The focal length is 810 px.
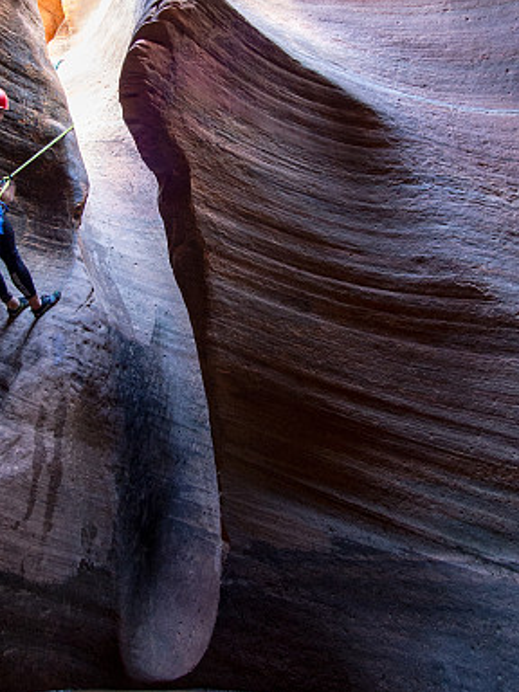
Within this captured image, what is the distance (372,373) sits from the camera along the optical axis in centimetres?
497

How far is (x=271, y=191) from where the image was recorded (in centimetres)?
526

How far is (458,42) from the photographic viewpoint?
6179mm

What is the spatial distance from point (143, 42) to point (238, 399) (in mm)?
2382

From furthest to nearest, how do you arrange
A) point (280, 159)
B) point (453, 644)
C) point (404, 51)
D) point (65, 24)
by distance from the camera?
1. point (65, 24)
2. point (404, 51)
3. point (280, 159)
4. point (453, 644)

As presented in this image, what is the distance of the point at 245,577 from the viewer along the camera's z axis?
16.6ft

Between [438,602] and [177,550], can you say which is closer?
[438,602]

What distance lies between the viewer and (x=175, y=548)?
229 inches

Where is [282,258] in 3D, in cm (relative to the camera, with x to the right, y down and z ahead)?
(14, -57, 518)

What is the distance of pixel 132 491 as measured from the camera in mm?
5896

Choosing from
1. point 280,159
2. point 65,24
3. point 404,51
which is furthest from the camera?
point 65,24

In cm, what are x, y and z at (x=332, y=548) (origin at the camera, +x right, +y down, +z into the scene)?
(40, 112, 495)

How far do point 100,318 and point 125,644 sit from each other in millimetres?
2324

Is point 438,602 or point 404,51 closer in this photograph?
point 438,602

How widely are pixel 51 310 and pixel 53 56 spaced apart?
7983 millimetres

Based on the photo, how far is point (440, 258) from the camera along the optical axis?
4870 millimetres

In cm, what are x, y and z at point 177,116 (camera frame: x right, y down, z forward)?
(-53, -149, 505)

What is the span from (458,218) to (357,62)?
202 cm

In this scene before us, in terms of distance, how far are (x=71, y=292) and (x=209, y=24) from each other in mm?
2439

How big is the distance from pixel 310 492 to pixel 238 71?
2.80 meters

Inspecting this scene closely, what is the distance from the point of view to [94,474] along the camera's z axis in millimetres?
5749

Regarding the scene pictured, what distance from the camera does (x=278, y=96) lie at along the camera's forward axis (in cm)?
548

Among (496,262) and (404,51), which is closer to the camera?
(496,262)
